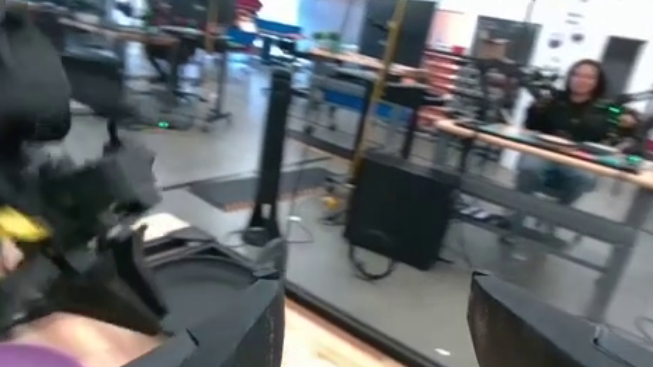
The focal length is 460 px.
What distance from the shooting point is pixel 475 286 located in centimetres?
10.0

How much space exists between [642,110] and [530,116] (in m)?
0.661

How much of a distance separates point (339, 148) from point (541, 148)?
2509 mm

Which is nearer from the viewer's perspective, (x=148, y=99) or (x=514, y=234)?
(x=514, y=234)

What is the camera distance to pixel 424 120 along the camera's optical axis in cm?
346.9

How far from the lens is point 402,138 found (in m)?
3.546

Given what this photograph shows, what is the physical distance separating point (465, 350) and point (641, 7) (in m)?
3.928

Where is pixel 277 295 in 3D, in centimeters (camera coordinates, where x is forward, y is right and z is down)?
(9.1, -1.0, 2.3)

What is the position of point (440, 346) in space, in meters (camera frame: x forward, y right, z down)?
(2.028, 0.521, 0.744)

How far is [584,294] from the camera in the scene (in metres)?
2.789

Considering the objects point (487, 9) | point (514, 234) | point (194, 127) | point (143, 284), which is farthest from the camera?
point (194, 127)

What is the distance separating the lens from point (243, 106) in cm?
583.2

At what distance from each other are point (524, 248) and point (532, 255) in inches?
4.41

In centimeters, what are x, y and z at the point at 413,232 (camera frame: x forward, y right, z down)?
(268.8, 51.9, 29.3)

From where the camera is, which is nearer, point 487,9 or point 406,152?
point 406,152

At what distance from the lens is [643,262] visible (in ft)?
11.292

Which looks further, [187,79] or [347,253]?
[187,79]

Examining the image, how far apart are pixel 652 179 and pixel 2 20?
2760mm

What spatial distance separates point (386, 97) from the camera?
10.841 ft

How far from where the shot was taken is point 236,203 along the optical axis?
128.49 inches

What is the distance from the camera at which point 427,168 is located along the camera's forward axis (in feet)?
9.276

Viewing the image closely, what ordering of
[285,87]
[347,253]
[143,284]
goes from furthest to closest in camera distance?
1. [347,253]
2. [285,87]
3. [143,284]

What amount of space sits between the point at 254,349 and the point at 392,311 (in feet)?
7.484
